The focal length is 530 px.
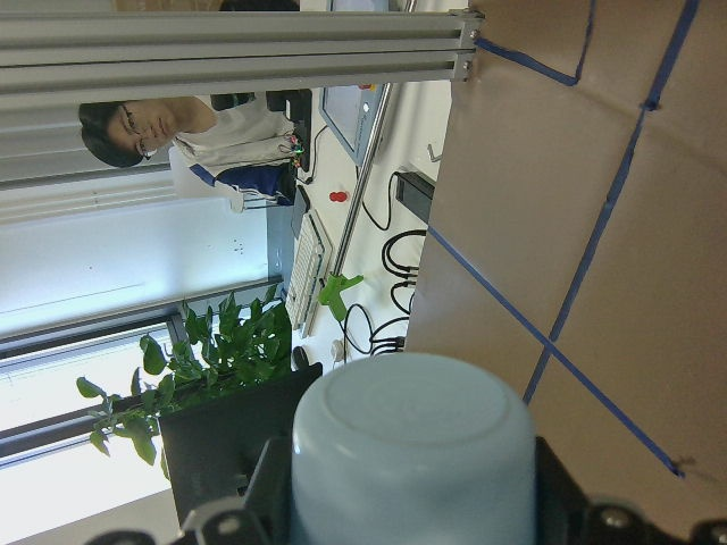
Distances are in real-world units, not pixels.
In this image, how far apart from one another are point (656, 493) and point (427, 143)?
0.531 m

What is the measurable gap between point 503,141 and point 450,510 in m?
0.491

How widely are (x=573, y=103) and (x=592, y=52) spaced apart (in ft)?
0.143

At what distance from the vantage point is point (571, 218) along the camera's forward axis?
1.595 feet

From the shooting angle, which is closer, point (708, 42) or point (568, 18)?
point (708, 42)

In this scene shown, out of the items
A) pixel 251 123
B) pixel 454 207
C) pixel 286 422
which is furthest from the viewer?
pixel 251 123

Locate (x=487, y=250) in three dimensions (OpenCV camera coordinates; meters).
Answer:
(0.140, -0.025, 0.606)

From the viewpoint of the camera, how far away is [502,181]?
558mm

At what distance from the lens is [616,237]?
0.449 meters

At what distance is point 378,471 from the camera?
105 millimetres

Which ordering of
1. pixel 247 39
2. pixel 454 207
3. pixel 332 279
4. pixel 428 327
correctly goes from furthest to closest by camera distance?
pixel 332 279 → pixel 428 327 → pixel 454 207 → pixel 247 39

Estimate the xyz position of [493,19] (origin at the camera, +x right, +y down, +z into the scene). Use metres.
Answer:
(0.125, -0.248, 0.518)

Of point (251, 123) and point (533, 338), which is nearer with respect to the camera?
point (533, 338)

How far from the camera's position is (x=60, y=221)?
324.8 centimetres

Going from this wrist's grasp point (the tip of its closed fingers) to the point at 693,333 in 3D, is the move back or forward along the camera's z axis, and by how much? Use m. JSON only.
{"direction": "forward", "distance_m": 0.243}

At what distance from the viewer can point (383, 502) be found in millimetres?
104

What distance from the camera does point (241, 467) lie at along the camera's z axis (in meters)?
1.095

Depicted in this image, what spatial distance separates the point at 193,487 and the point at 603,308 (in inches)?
35.42

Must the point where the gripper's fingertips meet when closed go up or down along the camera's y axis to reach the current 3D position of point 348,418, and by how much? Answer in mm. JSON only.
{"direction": "up", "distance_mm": 25}

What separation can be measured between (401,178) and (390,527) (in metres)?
0.759

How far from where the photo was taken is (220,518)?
0.355 ft

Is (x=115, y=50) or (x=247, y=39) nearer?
(x=115, y=50)

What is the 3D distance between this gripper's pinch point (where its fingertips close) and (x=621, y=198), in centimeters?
36.0

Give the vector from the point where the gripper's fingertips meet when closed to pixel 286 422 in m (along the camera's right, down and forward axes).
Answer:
(-0.174, 0.252, 0.925)

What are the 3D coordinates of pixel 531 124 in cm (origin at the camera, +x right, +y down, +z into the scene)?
(15.8, -14.2, 50.7)

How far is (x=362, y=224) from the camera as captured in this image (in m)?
1.038

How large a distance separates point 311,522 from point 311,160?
1148 millimetres
